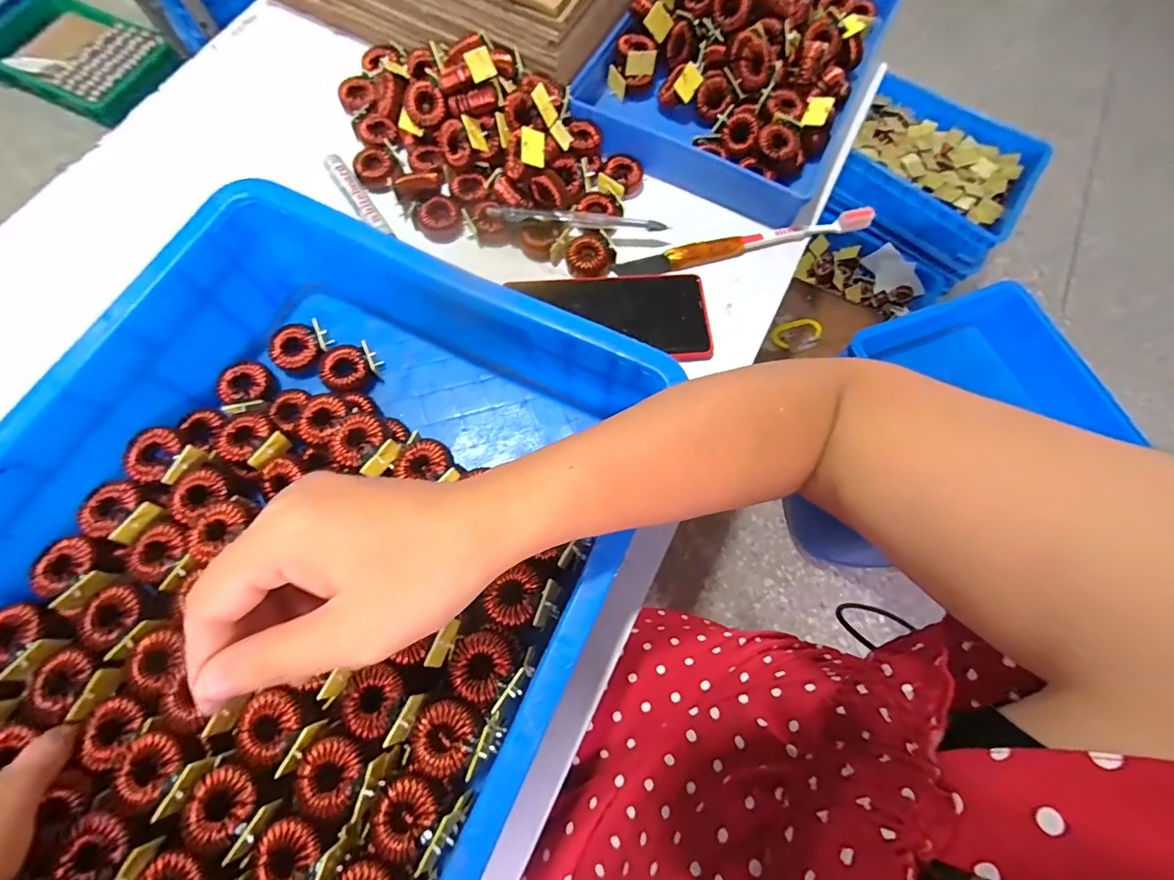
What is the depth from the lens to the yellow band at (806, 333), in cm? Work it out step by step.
Opposite edges: (770, 341), (822, 328)
Real size parallel to the image plane ≈ 9.2 cm
Size in the image = √((822 − 770)² + (341 − 328)²) = 54 px
Focal length ≈ 500 px
Depth = focal length × real size ÷ size in the image = 500 × 9.2 ÷ 54 = 85.2 cm
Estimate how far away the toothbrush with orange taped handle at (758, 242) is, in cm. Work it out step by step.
Opposite edges: (611, 274), (875, 215)
Real size parallel to the image plane ≈ 23.7 cm
Size in the image = √((875 − 611)² + (274 − 215)²) = 271 px
Depth = focal length × real size ÷ size in the image = 500 × 23.7 ÷ 271 = 43.7 cm
